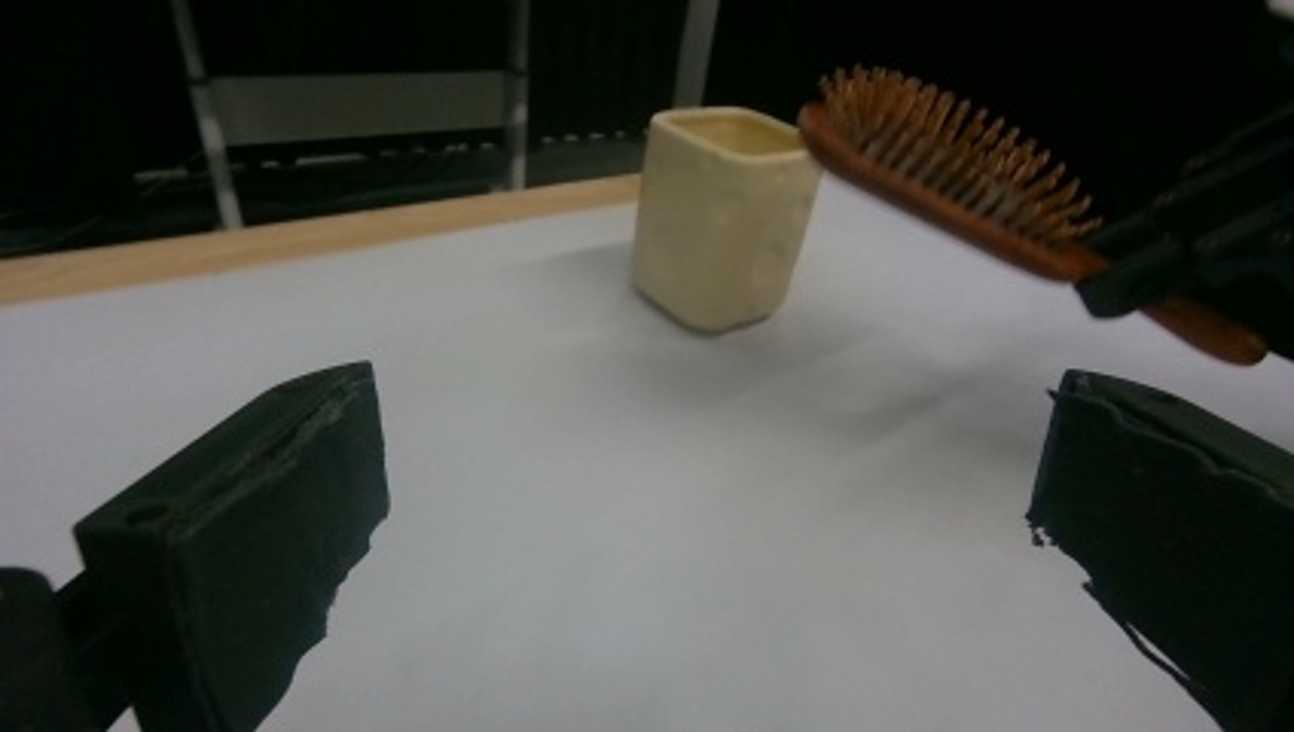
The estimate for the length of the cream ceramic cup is 14.4cm.
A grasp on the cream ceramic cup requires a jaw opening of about 9.4cm.
